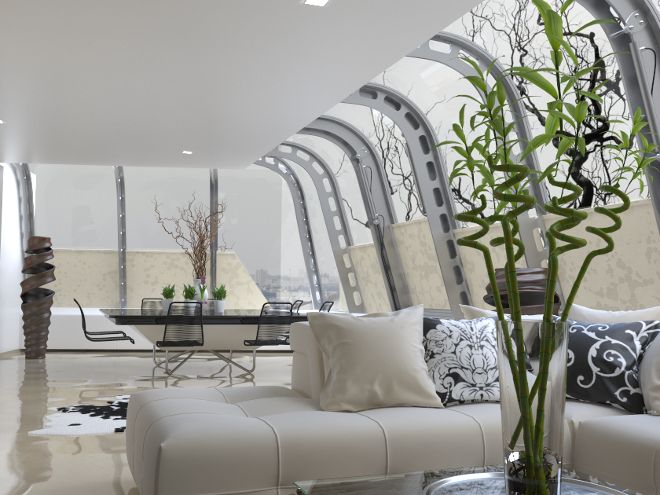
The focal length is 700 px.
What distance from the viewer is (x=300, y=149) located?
10.4 m

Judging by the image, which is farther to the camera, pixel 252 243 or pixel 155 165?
pixel 252 243

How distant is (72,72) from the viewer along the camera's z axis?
602cm

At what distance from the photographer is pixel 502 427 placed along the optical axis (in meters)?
1.99

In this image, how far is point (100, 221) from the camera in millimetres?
11776

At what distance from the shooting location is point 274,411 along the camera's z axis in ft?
10.5

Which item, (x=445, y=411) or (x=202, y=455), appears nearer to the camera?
(x=202, y=455)

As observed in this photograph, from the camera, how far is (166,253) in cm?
1194

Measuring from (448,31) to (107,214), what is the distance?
7654 millimetres

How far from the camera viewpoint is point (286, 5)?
459 centimetres

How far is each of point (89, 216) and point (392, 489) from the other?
34.8 feet

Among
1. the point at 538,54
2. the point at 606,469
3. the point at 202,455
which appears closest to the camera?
the point at 202,455

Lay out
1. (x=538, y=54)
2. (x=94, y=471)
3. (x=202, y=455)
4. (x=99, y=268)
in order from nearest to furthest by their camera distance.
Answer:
1. (x=202, y=455)
2. (x=94, y=471)
3. (x=538, y=54)
4. (x=99, y=268)

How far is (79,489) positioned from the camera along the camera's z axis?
139 inches

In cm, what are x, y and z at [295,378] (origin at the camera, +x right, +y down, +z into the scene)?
(-20, 75, 401)

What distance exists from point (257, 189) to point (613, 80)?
7499 mm

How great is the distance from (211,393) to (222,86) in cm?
357

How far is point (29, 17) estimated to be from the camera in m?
4.81

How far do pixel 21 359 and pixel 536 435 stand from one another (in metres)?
9.77

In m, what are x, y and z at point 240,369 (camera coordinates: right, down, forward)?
(-1.19, 1.62, 9.19)

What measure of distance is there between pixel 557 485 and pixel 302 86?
16.4ft

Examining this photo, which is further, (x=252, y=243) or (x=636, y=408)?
(x=252, y=243)

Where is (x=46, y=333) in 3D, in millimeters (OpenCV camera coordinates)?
(-4225, 1283, 10322)
